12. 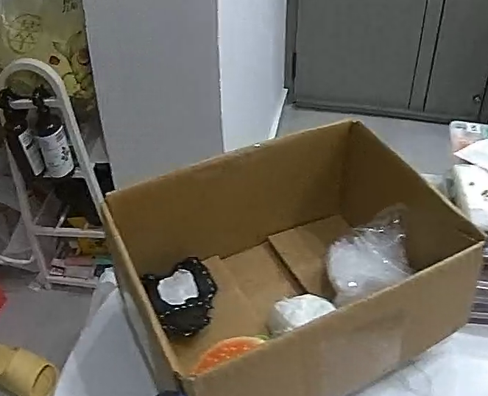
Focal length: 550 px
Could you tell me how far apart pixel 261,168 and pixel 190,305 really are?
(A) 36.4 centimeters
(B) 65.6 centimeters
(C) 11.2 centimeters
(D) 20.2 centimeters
(C) 11.2 centimeters
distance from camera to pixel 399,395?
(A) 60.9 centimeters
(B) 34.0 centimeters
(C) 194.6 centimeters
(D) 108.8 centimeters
(B) 34.0 centimeters
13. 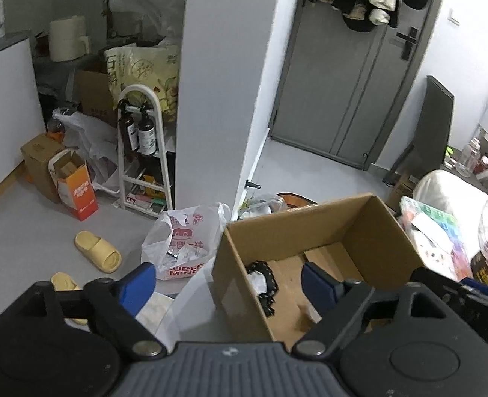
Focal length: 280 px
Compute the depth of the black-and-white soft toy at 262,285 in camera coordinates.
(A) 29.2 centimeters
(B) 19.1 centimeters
(A) 29.2 centimeters
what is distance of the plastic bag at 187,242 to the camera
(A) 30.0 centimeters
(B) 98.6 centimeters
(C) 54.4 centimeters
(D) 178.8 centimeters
(B) 98.6 centimeters
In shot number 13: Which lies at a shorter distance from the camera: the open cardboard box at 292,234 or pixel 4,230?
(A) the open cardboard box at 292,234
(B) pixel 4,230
(A) the open cardboard box at 292,234
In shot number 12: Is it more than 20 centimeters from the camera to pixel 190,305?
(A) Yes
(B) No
(A) Yes
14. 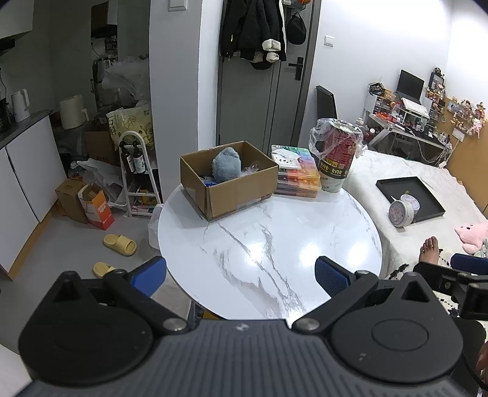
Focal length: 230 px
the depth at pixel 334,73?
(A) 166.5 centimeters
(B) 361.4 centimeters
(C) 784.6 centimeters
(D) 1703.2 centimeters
(A) 166.5 centimeters
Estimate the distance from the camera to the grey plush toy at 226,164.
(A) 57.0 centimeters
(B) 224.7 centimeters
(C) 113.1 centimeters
(A) 57.0 centimeters
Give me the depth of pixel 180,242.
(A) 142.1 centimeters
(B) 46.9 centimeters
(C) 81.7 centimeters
(B) 46.9 centimeters
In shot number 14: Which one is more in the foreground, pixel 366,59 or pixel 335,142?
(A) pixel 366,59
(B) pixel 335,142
(B) pixel 335,142
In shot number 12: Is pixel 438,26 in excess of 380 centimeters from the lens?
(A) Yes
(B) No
(B) No
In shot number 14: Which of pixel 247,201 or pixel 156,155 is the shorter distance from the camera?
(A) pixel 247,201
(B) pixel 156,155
(A) pixel 247,201
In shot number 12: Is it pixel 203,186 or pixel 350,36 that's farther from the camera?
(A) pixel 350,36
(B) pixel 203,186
(A) pixel 350,36
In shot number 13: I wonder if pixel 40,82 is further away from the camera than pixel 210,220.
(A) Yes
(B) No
(A) Yes
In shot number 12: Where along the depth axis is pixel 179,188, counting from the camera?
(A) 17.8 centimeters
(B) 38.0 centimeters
(B) 38.0 centimeters
